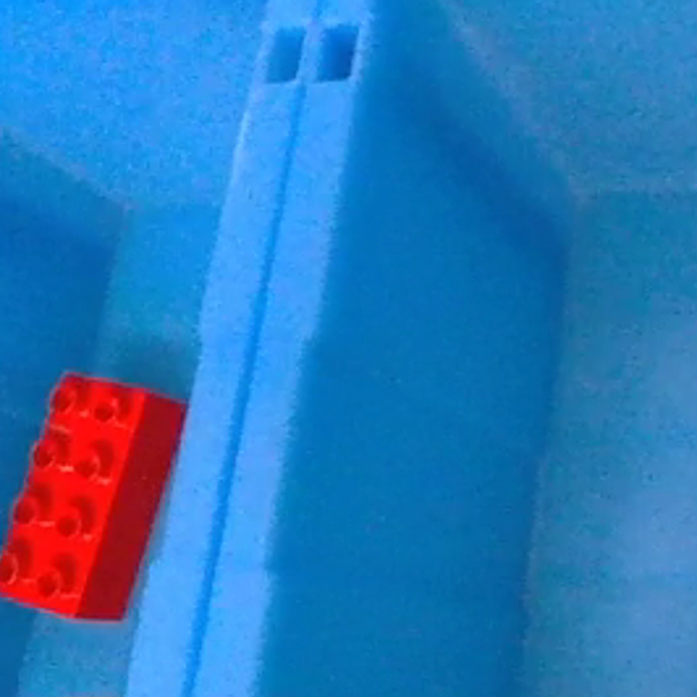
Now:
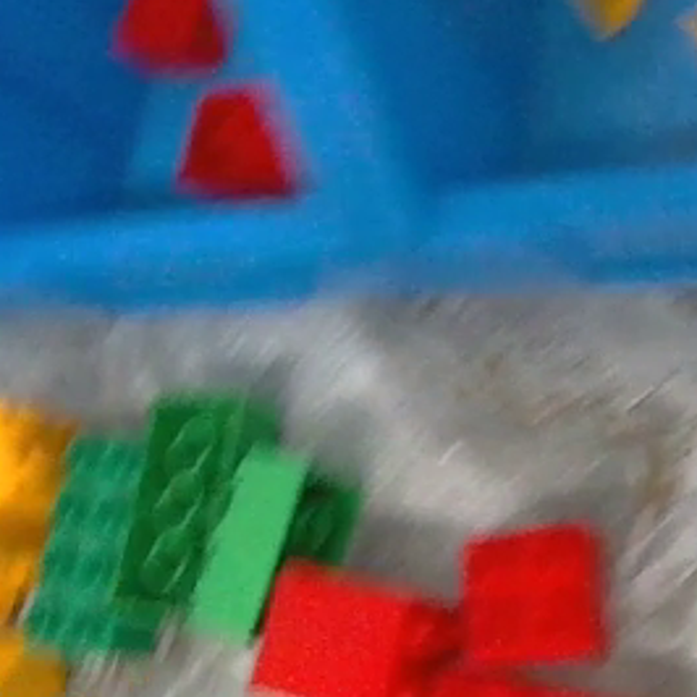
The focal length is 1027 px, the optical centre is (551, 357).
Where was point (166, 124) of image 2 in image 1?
[56, 676]
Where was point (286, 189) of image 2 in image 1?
out of view
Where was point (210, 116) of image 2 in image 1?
out of view
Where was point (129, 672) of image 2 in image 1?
out of view
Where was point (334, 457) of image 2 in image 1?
out of view
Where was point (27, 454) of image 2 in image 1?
out of view
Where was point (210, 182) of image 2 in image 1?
out of view
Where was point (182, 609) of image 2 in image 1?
out of view
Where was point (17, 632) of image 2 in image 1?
out of view
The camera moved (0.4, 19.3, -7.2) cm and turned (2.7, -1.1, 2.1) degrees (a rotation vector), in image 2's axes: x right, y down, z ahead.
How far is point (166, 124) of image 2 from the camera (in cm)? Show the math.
In image 1: (56, 676)
Lens distortion: small
Corrected for the turn = (56, 676) rotated by (-2.7, 1.1, -2.1) degrees = (85, 745)
Disparity in y = 745 − 124 = 621 px
Pixels from centre = 745 − 357 = 388 px
Depth = (focal length × move down − pixels from centre × move ahead) ÷ disparity = (1027 × 19.3 − 388 × (-7.2)) ÷ 621 = (19821.1 − (-2793.6)) ÷ 621 = 22614.7 ÷ 621 = 36.4 cm
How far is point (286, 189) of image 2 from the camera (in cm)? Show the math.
In image 1: out of view, so can't triangulate
Depth ≈ 31.3 cm
